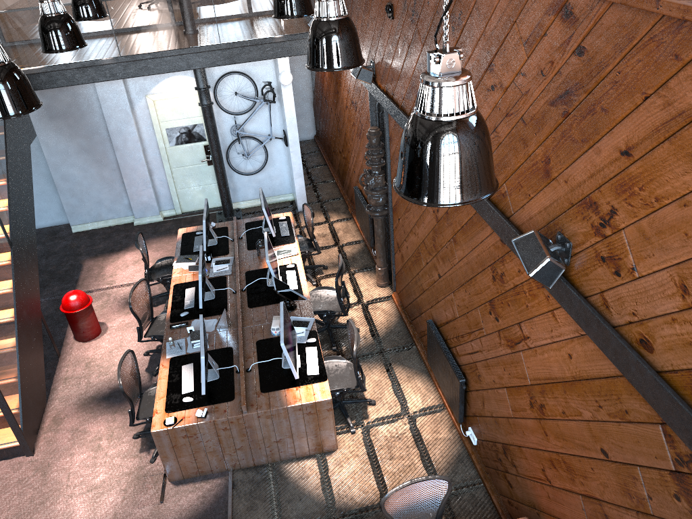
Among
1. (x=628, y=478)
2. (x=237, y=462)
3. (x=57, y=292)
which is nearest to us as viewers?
(x=628, y=478)

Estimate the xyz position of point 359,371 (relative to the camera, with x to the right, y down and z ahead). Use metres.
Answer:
(0.14, 1.18, 6.34)

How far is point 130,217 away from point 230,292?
14.7 ft

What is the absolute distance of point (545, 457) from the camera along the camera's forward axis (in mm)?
4343

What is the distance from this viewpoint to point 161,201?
11.0 metres

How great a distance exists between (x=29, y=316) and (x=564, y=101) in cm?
647

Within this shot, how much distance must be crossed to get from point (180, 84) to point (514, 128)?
7579 millimetres

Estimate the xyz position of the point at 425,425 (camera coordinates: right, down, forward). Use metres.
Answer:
(0.85, 1.78, 6.43)

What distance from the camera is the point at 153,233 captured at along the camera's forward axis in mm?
10647

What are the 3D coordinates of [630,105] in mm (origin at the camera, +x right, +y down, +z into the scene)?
(1287, -695, 2708)

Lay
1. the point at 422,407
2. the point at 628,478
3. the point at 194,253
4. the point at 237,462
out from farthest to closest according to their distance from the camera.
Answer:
the point at 194,253, the point at 422,407, the point at 237,462, the point at 628,478

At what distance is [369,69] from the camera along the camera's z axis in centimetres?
732

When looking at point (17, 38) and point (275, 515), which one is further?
point (17, 38)

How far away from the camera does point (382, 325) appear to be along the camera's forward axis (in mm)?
7937

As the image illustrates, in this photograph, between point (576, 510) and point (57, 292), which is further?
point (57, 292)

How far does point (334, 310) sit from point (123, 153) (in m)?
5.23

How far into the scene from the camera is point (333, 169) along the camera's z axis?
12.2 meters

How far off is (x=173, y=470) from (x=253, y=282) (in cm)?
254

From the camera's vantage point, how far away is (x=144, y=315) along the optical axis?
745cm

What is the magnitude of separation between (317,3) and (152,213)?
7.59 metres

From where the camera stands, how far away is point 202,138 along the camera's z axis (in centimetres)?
1059

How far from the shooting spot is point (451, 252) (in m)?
5.65

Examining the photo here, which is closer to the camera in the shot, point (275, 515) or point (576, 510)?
point (576, 510)
